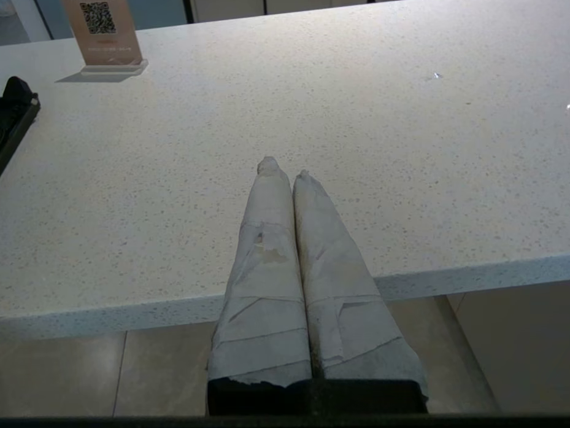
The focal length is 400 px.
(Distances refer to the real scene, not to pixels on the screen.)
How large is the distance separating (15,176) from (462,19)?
0.694 m

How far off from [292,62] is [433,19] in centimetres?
26.3

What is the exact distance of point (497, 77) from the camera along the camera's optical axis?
53.4 centimetres

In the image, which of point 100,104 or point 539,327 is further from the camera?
point 539,327

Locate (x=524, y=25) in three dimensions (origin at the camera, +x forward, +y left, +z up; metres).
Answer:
(0.633, -0.371, 0.294)

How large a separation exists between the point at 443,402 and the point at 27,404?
3.666 ft

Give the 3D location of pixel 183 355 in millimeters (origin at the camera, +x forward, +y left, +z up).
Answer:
(1108, 295, -408)

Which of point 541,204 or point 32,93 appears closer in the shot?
point 541,204

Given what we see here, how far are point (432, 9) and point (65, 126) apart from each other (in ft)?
2.021

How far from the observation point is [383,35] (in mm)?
624

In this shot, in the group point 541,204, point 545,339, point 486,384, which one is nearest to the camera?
point 541,204

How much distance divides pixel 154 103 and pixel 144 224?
0.221 metres

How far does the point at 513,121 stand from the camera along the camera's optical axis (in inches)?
18.39

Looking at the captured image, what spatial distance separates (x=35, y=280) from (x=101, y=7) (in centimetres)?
41.8

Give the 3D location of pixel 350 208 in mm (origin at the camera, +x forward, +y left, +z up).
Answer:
(379, -61, 5)

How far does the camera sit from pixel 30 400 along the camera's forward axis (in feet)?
3.377

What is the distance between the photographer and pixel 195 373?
1.076 m

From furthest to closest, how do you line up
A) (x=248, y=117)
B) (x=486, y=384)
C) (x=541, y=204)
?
(x=486, y=384) > (x=248, y=117) > (x=541, y=204)

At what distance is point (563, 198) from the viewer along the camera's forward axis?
1.260 feet

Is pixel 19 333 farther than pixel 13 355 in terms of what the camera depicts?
No

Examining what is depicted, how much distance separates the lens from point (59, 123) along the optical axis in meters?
0.490

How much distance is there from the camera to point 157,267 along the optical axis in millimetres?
334

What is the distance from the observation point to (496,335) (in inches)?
39.41
